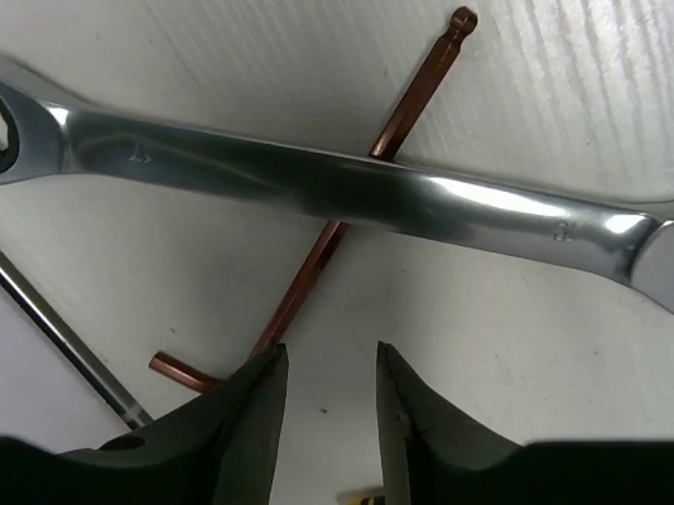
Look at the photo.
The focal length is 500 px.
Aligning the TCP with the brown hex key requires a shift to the right.
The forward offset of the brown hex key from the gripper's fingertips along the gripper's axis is 3.5 centimetres.
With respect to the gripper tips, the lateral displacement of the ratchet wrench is 8.1 centimetres right.
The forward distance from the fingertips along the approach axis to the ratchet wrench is 0.6 centimetres.
